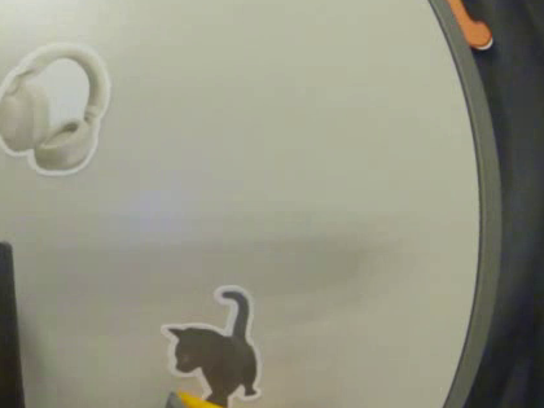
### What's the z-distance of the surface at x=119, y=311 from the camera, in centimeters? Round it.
13 cm

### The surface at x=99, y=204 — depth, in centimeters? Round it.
13 cm

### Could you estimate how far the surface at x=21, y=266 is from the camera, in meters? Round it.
0.12 m

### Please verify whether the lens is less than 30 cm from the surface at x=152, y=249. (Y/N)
Y

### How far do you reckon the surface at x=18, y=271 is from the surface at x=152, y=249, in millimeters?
47 mm

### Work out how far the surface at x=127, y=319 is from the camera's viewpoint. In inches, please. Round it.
5 in

